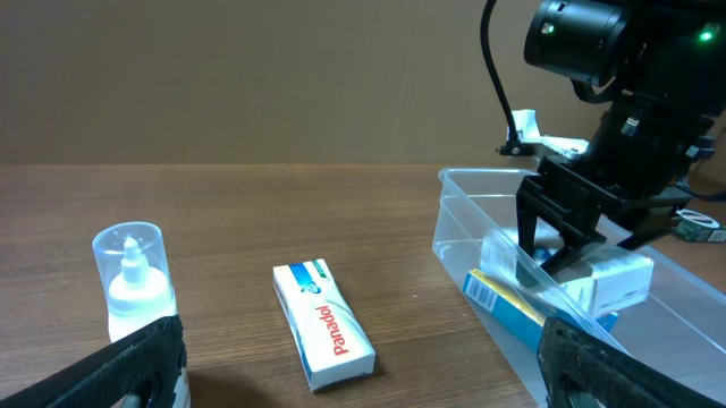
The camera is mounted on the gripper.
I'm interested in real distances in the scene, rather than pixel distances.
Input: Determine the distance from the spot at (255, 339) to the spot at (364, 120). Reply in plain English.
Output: About 16.0 inches.
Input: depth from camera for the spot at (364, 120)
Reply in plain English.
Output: I'd estimate 24.0 inches.
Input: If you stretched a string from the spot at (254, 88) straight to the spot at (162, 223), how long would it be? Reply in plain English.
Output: Looks like 9.3 inches.
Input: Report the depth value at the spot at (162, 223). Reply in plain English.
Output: Its depth is about 16.9 inches.
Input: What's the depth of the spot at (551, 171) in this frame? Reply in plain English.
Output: 10.2 inches from the camera.
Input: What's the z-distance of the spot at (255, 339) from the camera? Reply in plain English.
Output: 11.9 inches or so.
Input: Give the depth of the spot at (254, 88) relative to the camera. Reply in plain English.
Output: Estimated at 21.3 inches.
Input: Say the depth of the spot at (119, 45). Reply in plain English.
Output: The camera is 18.5 inches from the spot at (119, 45).
